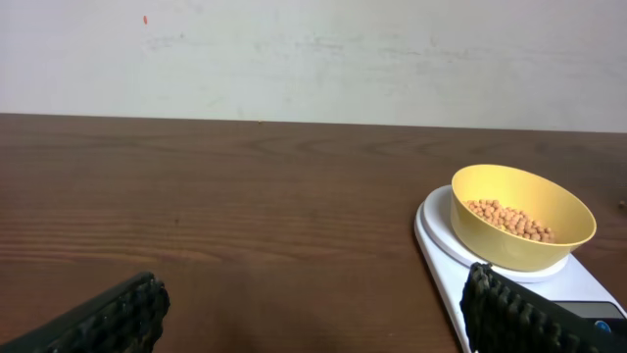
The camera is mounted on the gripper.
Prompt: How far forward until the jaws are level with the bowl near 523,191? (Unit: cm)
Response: 22.5 cm.

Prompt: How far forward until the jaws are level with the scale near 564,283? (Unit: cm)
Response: 14.6 cm.

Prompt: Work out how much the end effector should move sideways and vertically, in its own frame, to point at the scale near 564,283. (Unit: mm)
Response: 228 mm to the right / 142 mm down.

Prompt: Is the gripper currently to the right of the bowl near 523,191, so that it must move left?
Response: No.

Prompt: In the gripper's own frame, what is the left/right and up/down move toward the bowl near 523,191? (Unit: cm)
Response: 22.1 cm to the right / 8.9 cm down.

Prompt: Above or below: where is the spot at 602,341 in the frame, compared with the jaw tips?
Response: Below.

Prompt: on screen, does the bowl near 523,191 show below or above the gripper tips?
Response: Above.

